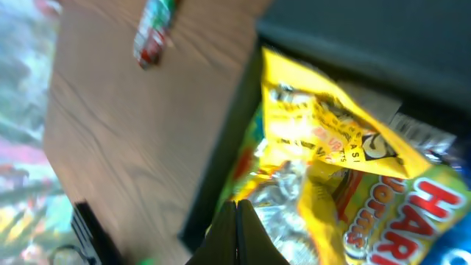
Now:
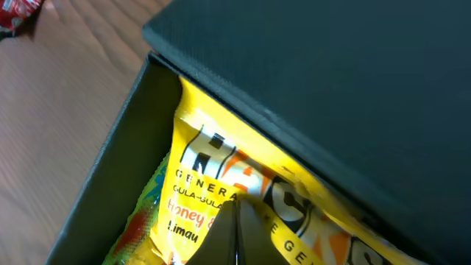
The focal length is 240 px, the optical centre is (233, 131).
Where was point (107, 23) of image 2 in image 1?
[207, 42]
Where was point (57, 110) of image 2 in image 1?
[178, 107]
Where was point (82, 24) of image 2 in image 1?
[191, 47]
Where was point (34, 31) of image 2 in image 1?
[160, 62]
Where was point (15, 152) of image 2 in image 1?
[151, 143]
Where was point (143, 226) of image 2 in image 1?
[249, 149]
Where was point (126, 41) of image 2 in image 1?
[221, 50]
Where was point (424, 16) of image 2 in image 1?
out of view
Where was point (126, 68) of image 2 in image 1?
[223, 66]
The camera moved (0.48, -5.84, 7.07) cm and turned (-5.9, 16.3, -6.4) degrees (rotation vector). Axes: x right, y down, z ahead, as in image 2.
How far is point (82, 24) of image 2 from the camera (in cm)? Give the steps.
In image 1: (191, 47)
Lens distortion: small
With the camera's turn undone = (191, 47) rotated by (5.9, -16.3, 6.4) degrees = (124, -1)
Shift in x = 124 - 82 = 42 px
Pixels from centre = 124 - 233 = -109 px
Depth = (focal length · move right - pixels from centre · move ahead) / shift = (240 · 0.48 - (-109) · 7.07) / 42 = (115.2 - (-770.63)) / 42 = 885.83 / 42 = 21.1 cm
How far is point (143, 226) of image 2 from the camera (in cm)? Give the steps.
In image 1: (249, 149)
Lens distortion: small
With the camera's turn undone = (249, 149) rotated by (5.9, -16.3, 6.4) degrees = (179, 122)
Shift in y = 122 - 226 = -104 px
Pixels from centre = 122 - 131 = -9 px
Depth = (focal length · move down - pixels from centre · move ahead) / shift = (240 · (-5.84) - (-9) · 7.07) / (-104) = (-1401.6 - (-63.63)) / (-104) = -1337.97 / (-104) = 12.9 cm
